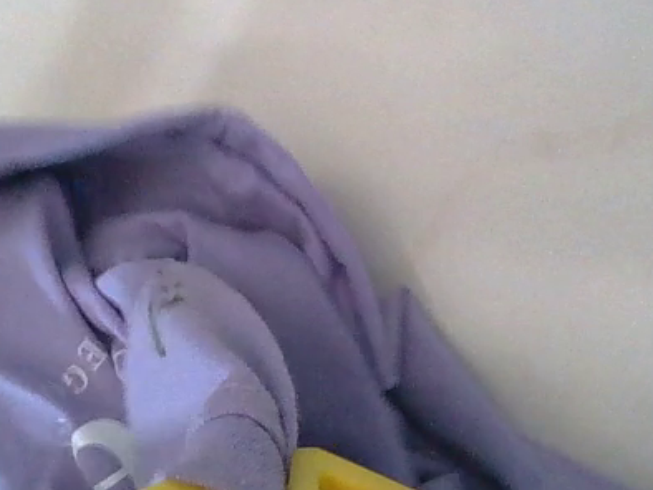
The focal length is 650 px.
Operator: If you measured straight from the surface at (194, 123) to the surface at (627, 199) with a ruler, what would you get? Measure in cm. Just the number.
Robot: 15.1
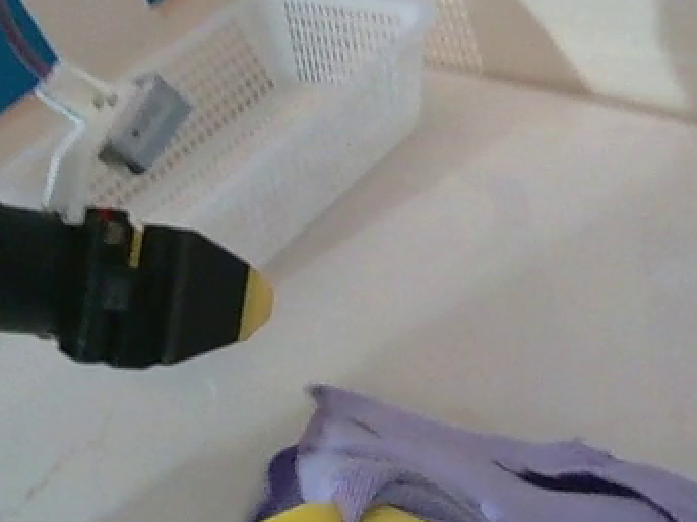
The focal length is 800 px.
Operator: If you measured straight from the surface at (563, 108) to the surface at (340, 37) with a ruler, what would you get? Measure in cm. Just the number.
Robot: 21.7
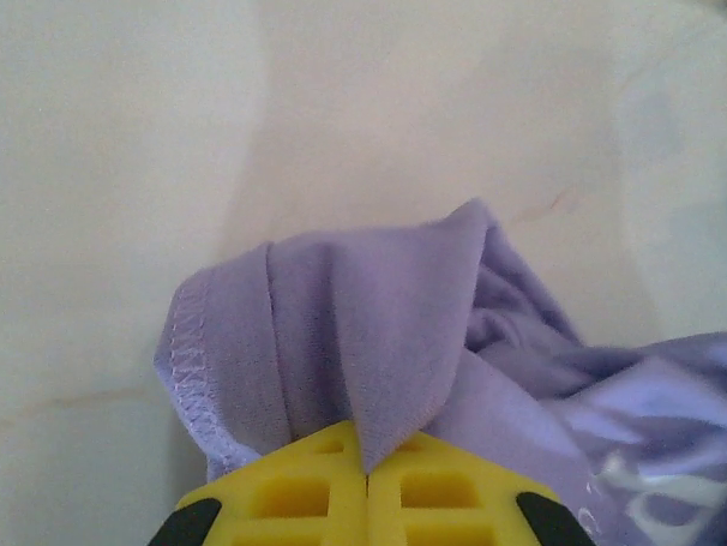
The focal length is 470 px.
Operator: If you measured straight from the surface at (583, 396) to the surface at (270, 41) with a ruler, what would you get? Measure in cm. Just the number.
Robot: 19.9
